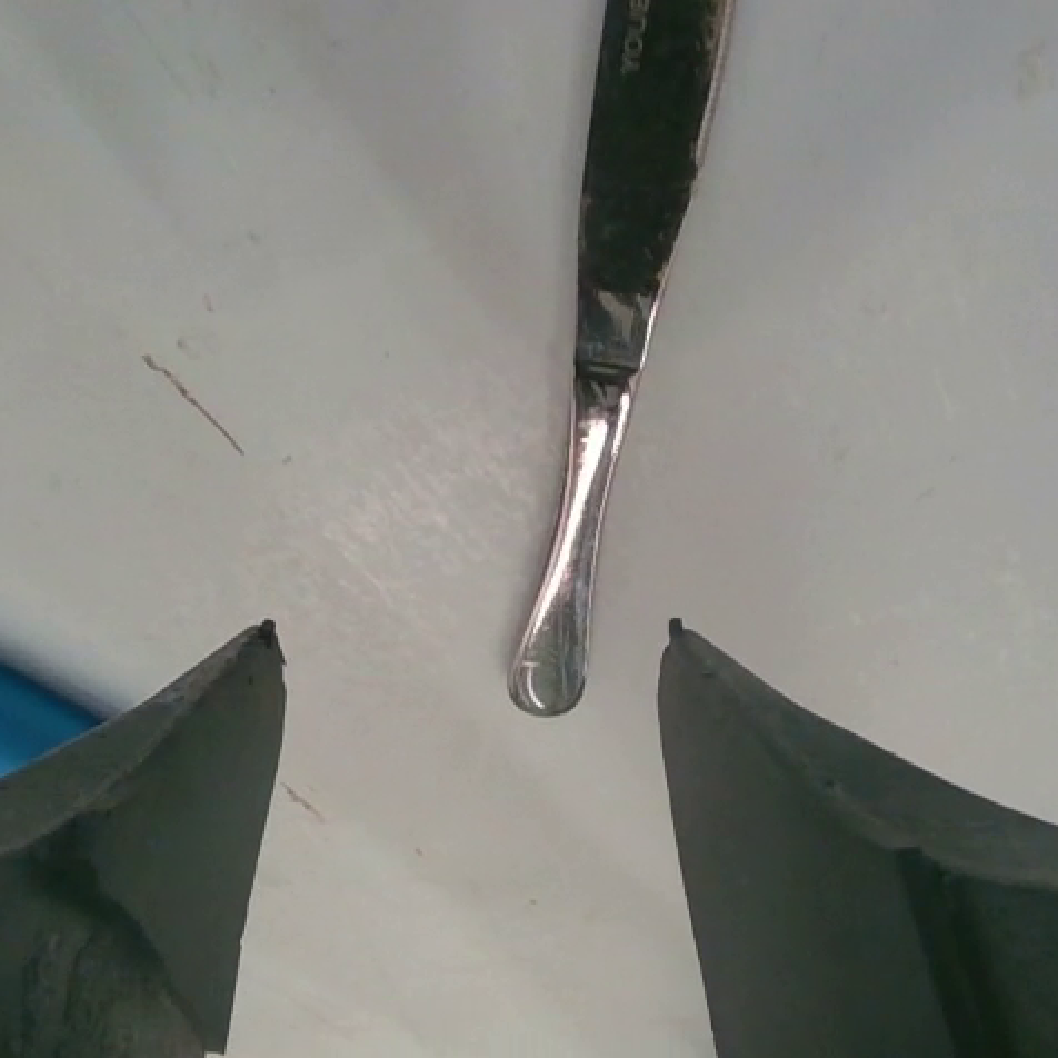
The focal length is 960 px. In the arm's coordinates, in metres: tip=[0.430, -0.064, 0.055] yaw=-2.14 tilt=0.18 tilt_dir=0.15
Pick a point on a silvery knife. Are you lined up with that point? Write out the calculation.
Silvery knife: at (650, 61)
Spot straight below the gripper: (498, 467)
Offset right in the picture ≈ 0.019 m
Offset up in the picture ≈ 0.074 m
Picture right, in the arm's axes = (cos(yaw), sin(yaw)) = (cos(-2.14), sin(-2.14)) = (-0.539, -0.842)
Picture up, in the arm's axes = (-sin(yaw), cos(yaw)) = (0.842, -0.539)
Move = offset right × picture right + offset up × picture up = 0.019 × (-0.539, -0.842) + 0.074 × (0.842, -0.539) = (0.052, -0.056) m
New position = tip + move = (0.430, -0.064) + (0.052, -0.056) = (0.482, -0.120) m
Distance to move = √(0.052² + (-0.056)²) = 0.076 m
Lined up (within 0.02 m)? 0.076 ≥ 0.02, so no
